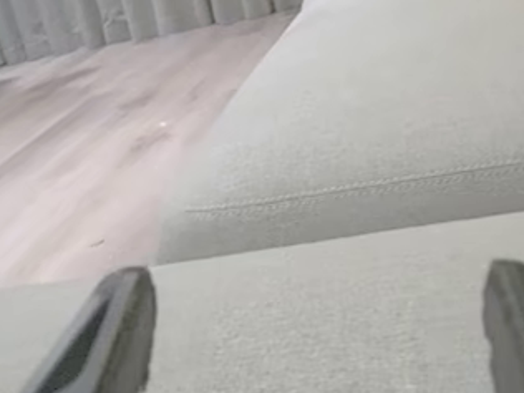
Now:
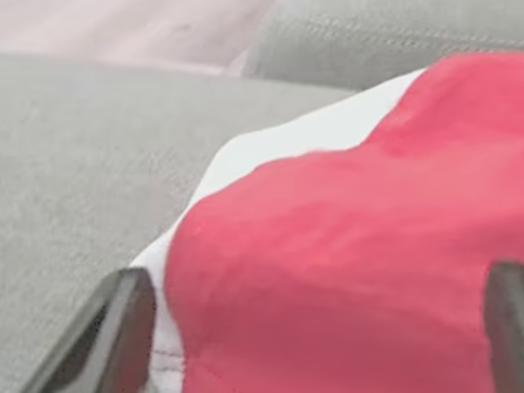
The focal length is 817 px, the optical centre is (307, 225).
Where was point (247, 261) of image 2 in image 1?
hidden
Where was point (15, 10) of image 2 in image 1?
out of view
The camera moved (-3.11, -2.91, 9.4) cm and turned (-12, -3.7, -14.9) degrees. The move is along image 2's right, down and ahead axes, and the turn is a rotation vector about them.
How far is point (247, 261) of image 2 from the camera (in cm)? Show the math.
In image 1: hidden, so can't triangulate
Depth ~ 17.3 cm
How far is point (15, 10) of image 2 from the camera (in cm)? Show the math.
In image 1: out of view, so can't triangulate
Depth ~ 157.5 cm
